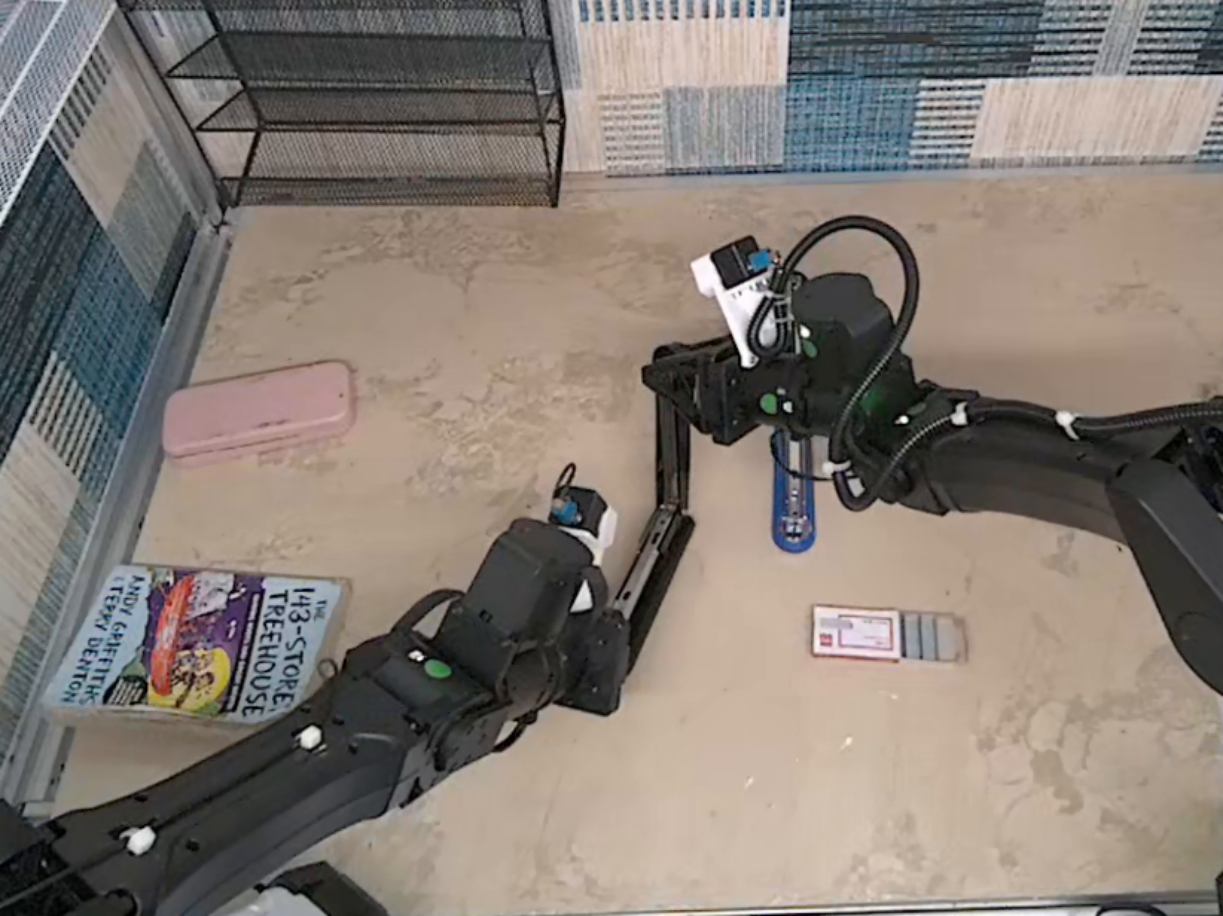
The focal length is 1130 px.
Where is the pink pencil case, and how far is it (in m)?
(310, 400), 1.030 m
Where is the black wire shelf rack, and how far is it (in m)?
(338, 39), 1.133 m
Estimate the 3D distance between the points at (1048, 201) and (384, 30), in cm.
72.0
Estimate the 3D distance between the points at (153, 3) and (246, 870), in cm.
84.9
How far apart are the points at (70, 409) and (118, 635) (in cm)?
22.5
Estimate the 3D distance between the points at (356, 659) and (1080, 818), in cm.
54.1
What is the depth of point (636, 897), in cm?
79.0
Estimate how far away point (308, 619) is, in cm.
89.6
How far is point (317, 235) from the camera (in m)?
1.20
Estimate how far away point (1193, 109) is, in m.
1.24
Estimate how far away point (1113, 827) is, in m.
0.82
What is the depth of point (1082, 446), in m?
0.62
